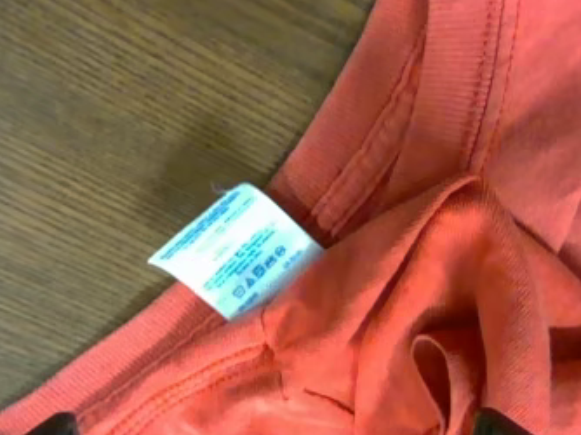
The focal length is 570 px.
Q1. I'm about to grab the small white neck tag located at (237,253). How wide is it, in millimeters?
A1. 33

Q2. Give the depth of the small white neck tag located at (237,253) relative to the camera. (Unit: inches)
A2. 6.1

